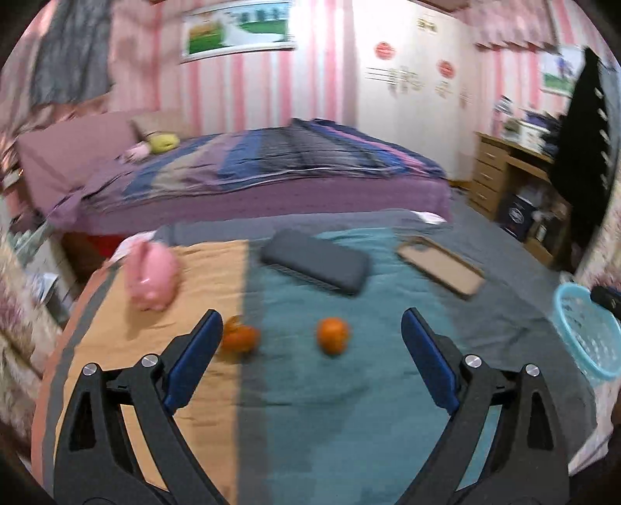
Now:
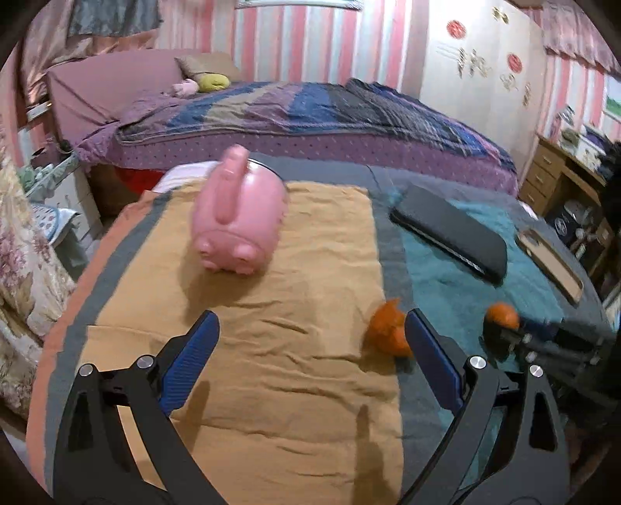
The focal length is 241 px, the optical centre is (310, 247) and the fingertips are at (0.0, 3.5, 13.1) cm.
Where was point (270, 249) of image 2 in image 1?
[171, 294]
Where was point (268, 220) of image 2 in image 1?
[164, 277]
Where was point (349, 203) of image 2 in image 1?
[229, 254]
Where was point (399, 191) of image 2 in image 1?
[273, 236]
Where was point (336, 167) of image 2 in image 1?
[231, 224]
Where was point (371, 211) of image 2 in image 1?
[244, 257]
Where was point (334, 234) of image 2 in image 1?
[213, 279]
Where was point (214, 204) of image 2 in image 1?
[131, 272]
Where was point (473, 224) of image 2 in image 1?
[334, 250]
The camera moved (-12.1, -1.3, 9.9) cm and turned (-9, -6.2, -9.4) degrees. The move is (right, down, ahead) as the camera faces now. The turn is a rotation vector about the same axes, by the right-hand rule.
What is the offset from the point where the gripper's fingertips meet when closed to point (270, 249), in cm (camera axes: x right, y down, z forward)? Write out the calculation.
In image 1: (171, 294)
Lens distortion: too large to triangulate
Depth by eye ≈ 18.2 cm
Right of the camera = (x - centre x) * depth / focal length = (270 - 310) * 18.2 / 241 = -3.0 cm
Down from the camera = (y - centre y) * depth / focal length = (249 - 247) * 18.2 / 241 = 0.2 cm
From the fingertips = (right, down, depth) - fingertips = (-3.0, 0.2, 18.2) - (0.0, 3.5, 13.1) = (-3.0, -3.3, 5.1) cm
Between the fingers? no
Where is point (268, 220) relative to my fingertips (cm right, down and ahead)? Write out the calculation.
In image 1: (164, 277)
Lens distortion: too large to triangulate
Depth by eye ≈ 17.1 cm
Right of the camera = (x - centre x) * depth / focal length = (268 - 310) * 17.1 / 241 = -3.0 cm
Down from the camera = (y - centre y) * depth / focal length = (220 - 247) * 17.1 / 241 = -1.9 cm
From the fingertips = (right, down, depth) - fingertips = (-3.0, -1.9, 17.1) - (0.0, 3.5, 13.1) = (-3.0, -5.4, 4.0) cm
Between the fingers? no
